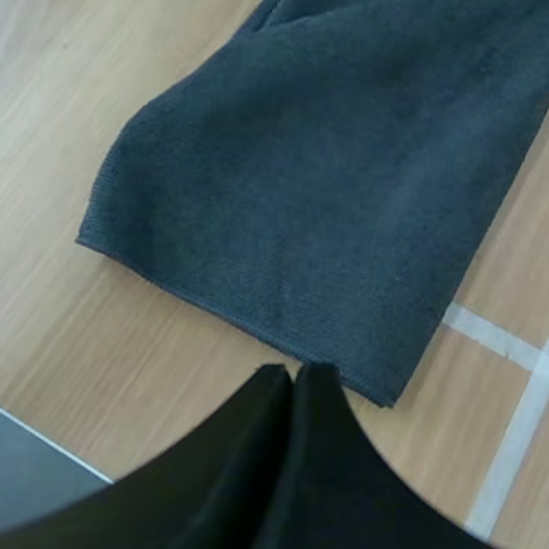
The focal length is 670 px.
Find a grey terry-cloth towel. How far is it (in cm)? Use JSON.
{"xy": [312, 188], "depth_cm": 34.0}
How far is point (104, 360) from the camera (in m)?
0.32
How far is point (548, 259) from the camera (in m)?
0.34
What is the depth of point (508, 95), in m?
0.36
